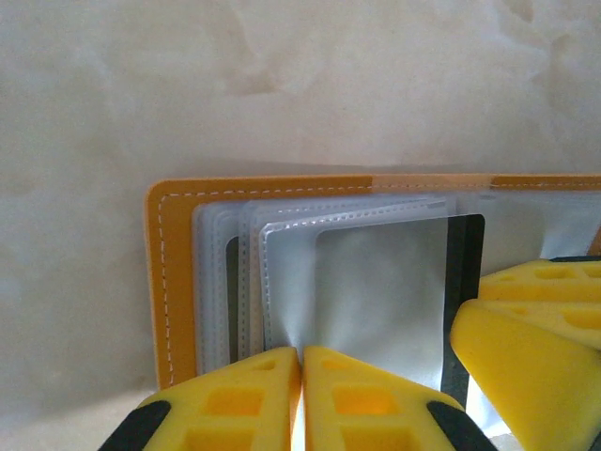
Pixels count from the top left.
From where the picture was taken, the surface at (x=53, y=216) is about 0.078 m away.
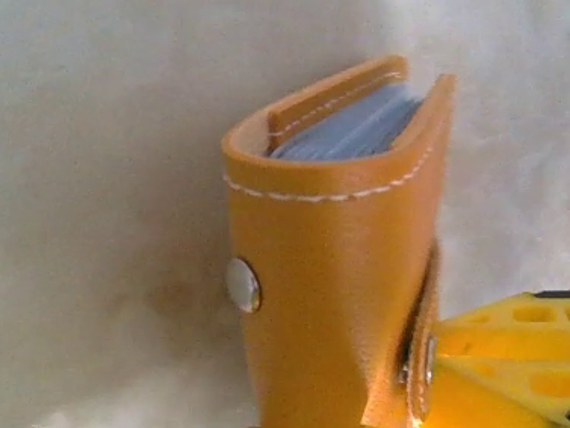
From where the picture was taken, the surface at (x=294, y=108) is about 0.092 m away.
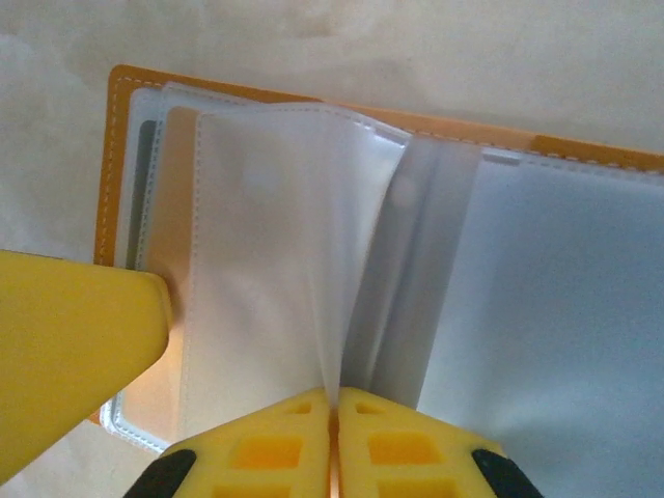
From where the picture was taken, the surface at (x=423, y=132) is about 0.082 m away.
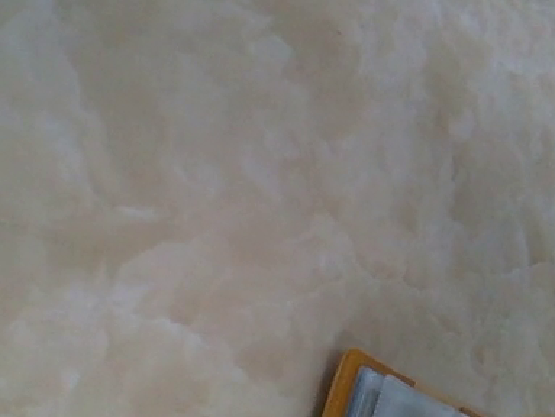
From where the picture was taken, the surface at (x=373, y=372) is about 0.241 m away.
